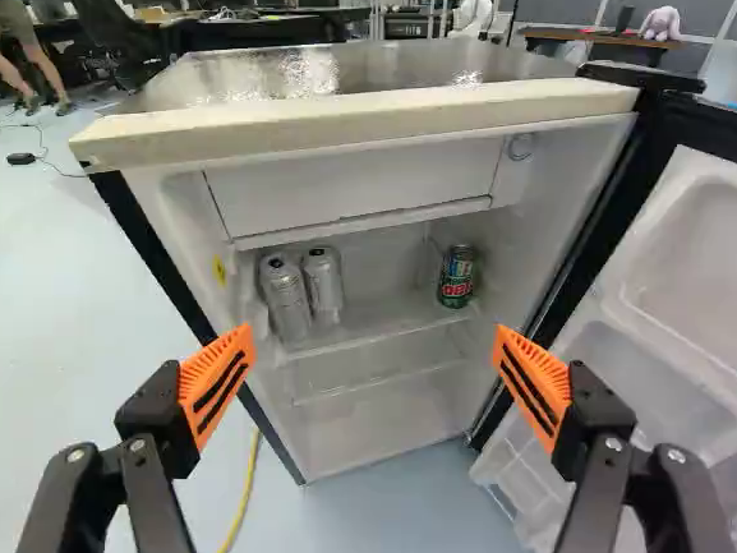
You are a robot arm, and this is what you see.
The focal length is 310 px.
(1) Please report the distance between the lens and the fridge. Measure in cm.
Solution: 22.5
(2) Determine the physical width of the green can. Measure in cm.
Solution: 6.1
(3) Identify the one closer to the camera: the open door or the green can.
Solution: open door
